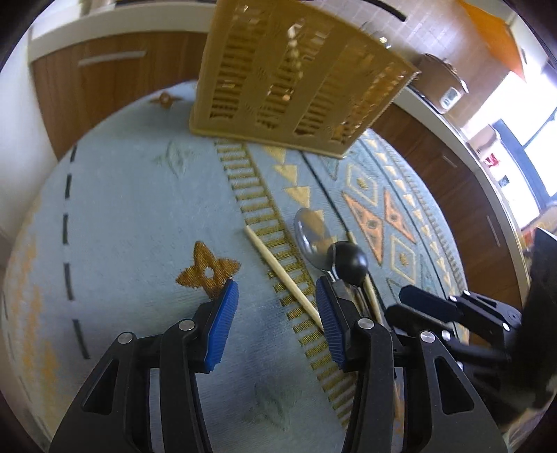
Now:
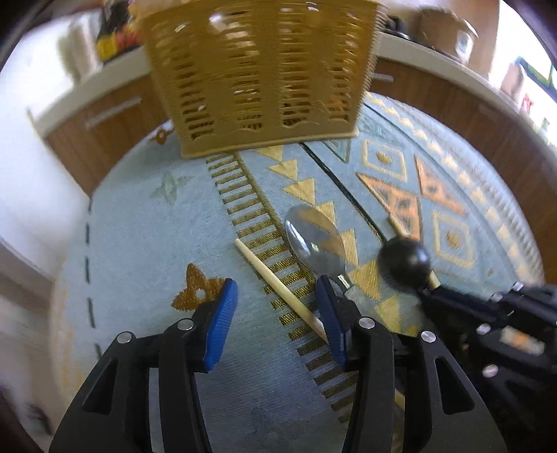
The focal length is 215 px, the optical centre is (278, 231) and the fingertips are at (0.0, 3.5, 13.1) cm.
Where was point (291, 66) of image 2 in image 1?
[326, 89]
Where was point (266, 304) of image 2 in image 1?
[269, 287]
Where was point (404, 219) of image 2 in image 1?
[371, 236]
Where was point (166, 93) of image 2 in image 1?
[211, 67]
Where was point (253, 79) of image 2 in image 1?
[288, 85]
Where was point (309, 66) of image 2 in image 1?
[339, 94]
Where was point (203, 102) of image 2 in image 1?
[238, 88]
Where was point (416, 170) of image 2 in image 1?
[384, 200]
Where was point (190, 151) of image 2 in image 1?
[201, 127]
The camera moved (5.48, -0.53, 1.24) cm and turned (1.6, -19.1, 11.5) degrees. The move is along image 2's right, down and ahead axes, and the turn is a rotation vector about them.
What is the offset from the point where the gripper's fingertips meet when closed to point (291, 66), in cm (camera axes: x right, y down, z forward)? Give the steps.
Same point in image 1: (326, 89)
Lens distortion: large, but it has little effect on this depth
With the camera's turn undone = (326, 89) rotated by (-1.6, 19.1, -11.5) degrees = (374, 67)
Shift in x = 374 - 291 = 83 px
Pixels from centre = 374 - 278 = 96 px
Depth = (focal length × move right - pixels from centre × move ahead) / shift = (215 × 5.48 - 96 × 1.24) / 83 = (1178.2 - 119.04) / 83 = 1059.16 / 83 = 12.8 cm
Right of the camera ≈ 1.0 cm
Down from the camera ≈ -12.5 cm
Offset = (right, down, depth) - fingertips = (1.0, -12.5, 12.8) - (0.0, 3.5, 13.1) = (1.0, -16.0, -0.3) cm
Between the fingers? no
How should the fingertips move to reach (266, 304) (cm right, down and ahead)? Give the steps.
Same point in image 1: (269, 287)
Lens distortion: small
With the camera's turn undone = (269, 287) rotated by (-1.6, 19.1, -11.5) degrees = (355, 290)
Shift in x = 355 - 266 = 89 px
Pixels from centre = 355 - 278 = 77 px
Depth = (focal length × move right - pixels from centre × move ahead) / shift = (215 × 5.48 - 77 × 1.24) / 89 = (1178.2 - 95.48) / 89 = 1082.72 / 89 = 12.2 cm
Right of the camera ≈ -0.7 cm
Down from the camera ≈ 4.3 cm
Offset = (right, down, depth) - fingertips = (-0.7, 4.3, 12.2) - (0.0, 3.5, 13.1) = (-0.7, 0.8, -0.9) cm
Between the fingers? yes
